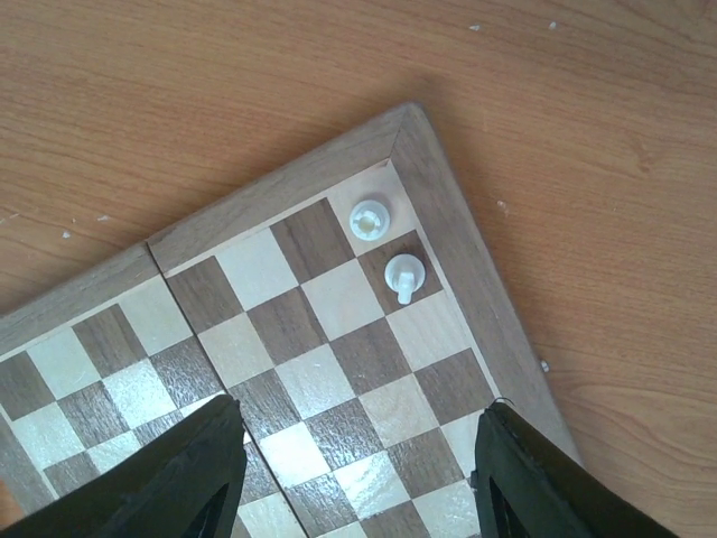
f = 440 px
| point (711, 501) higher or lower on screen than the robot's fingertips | lower |
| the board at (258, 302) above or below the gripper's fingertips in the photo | above |
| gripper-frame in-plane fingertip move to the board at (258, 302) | left 0.051 m and down 0.033 m |
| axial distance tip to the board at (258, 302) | 0.109 m |
